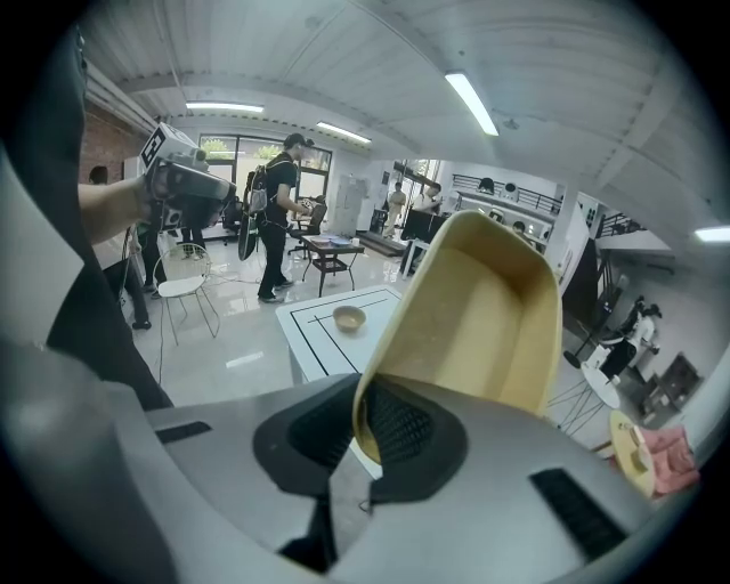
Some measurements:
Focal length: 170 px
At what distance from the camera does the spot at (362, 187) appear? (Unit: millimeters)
Somewhere near 4849 millimeters.
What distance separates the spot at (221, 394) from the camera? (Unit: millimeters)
I'd estimate 857 millimeters.
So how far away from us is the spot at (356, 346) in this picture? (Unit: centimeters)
I'd say 52.4 centimeters.
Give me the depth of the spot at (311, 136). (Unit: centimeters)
346.3 centimeters from the camera.
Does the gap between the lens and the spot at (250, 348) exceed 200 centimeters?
no
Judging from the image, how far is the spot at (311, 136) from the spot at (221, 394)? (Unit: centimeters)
~534.4 centimeters
